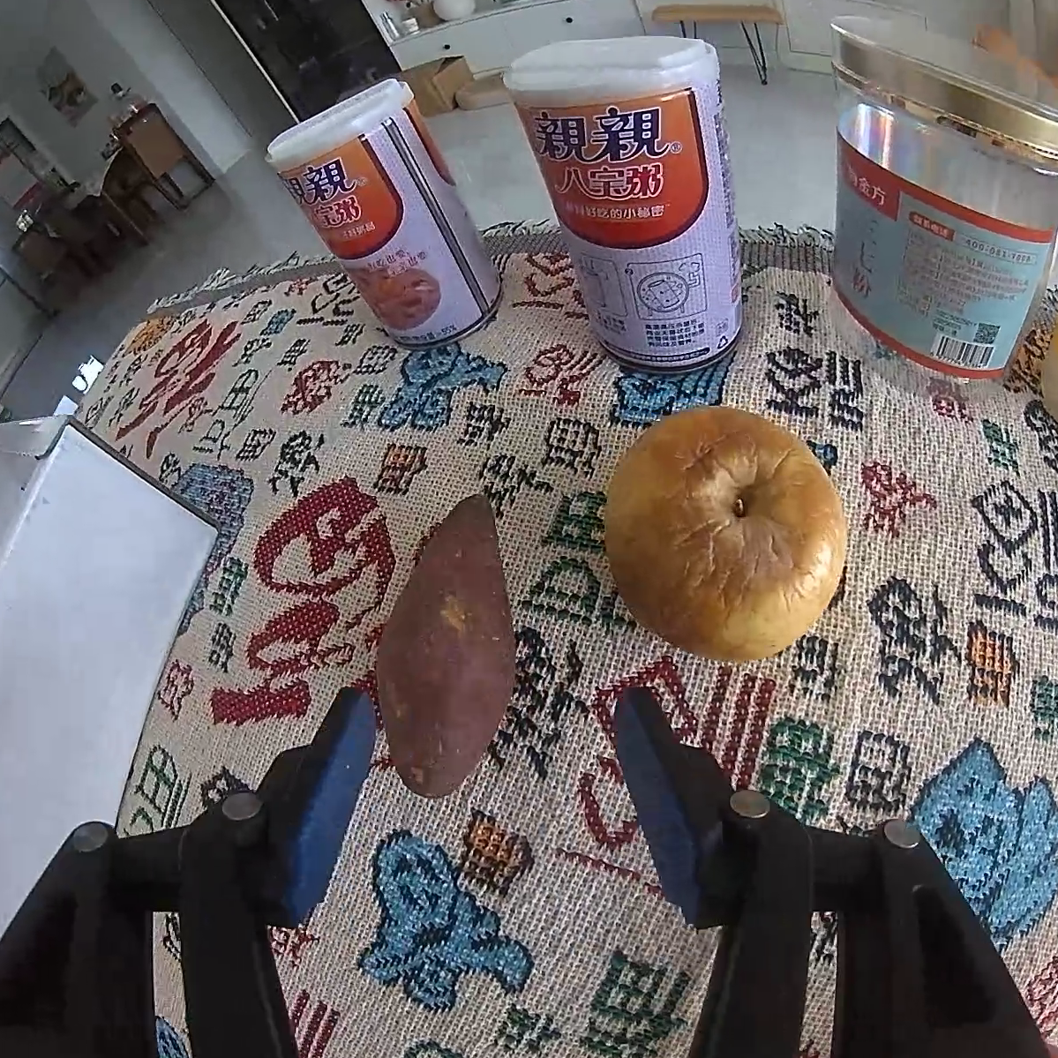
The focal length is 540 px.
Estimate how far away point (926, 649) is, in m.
0.12
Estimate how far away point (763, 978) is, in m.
0.04
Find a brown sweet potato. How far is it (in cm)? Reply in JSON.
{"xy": [448, 647], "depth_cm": 15.2}
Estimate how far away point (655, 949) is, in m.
0.12
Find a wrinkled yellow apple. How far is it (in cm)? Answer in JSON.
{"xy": [727, 531], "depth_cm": 10.8}
